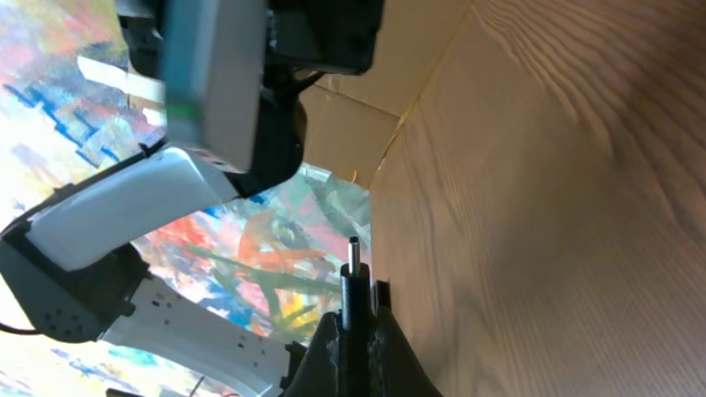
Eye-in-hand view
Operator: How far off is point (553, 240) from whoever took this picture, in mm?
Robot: Maybe 330 mm.
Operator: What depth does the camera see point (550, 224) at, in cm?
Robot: I'd say 33.9 cm.
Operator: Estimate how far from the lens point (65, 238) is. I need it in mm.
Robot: Its depth is about 310 mm.
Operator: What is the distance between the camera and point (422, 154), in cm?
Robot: The camera is 68.2 cm from point (422, 154).
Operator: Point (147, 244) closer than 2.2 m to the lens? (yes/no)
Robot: yes
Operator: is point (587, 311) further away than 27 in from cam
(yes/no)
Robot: no
